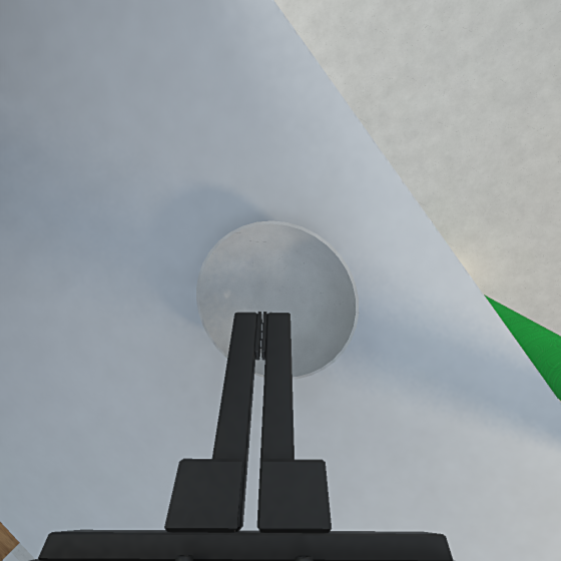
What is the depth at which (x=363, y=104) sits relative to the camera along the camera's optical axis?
40.12 inches

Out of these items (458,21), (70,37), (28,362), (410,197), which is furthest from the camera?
(458,21)

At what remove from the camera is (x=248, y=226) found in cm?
25.4

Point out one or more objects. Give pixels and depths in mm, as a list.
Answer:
- bowl [281,284]: 310 mm

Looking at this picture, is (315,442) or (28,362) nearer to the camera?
(315,442)

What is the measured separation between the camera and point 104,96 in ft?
1.002

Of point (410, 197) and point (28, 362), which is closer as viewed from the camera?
point (410, 197)

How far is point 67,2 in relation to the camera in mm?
288

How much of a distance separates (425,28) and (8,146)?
129.7cm

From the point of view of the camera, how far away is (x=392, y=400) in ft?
1.047

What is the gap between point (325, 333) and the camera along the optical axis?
0.964ft

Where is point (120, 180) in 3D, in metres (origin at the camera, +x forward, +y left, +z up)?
(0.328, 0.207, 0.129)

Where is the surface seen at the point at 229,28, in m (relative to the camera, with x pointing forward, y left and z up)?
(0.259, 0.052, 0.259)

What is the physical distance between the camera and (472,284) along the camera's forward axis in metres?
0.267

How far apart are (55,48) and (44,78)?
38mm

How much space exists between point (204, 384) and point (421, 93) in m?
1.240

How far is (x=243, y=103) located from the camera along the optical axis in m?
0.274

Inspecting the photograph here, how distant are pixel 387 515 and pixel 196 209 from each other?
0.501 metres
